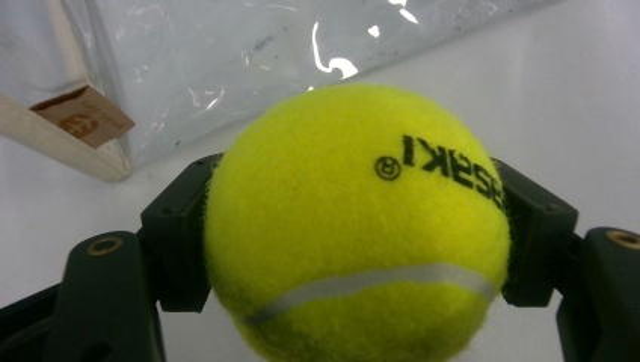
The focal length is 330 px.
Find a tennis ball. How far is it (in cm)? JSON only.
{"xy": [356, 227], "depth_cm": 5.7}
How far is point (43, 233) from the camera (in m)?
0.151
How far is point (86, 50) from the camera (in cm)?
16.4
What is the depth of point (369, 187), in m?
0.058
